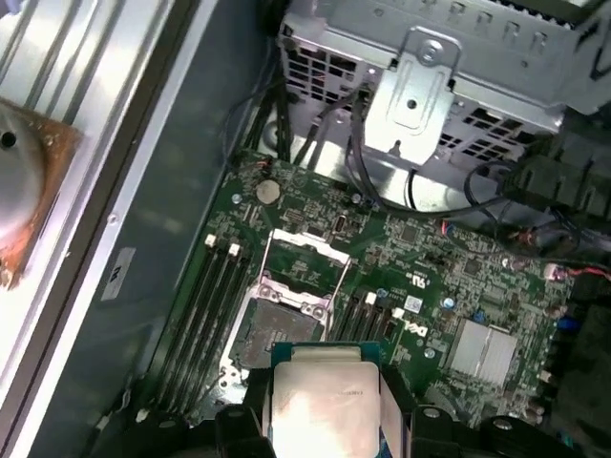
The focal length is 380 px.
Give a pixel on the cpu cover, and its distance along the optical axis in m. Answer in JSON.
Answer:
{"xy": [326, 250], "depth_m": 0.311}

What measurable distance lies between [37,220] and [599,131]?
44.1cm

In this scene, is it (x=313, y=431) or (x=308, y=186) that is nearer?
(x=313, y=431)

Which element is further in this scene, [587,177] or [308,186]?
[308,186]

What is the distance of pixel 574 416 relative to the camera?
26.2 cm

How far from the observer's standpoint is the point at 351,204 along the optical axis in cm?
32.0

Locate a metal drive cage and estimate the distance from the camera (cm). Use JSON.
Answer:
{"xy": [429, 87], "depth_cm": 24.2}

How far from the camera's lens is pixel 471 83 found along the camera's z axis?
24.3 centimetres

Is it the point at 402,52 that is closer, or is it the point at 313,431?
the point at 313,431

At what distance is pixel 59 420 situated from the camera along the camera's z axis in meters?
0.20

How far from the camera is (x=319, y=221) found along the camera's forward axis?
0.32 meters

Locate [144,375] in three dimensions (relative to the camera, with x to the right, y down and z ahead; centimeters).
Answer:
(-13.0, 11.7, 30.9)

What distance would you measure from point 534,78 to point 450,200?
11.7 cm

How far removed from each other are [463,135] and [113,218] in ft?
0.84

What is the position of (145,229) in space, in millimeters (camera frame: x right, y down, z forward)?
(-88, -2, 211)

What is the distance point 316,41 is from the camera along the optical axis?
0.813 feet

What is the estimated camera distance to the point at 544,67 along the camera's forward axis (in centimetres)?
24.1

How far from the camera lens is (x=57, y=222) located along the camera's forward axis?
0.34 m

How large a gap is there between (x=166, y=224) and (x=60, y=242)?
16.4 cm
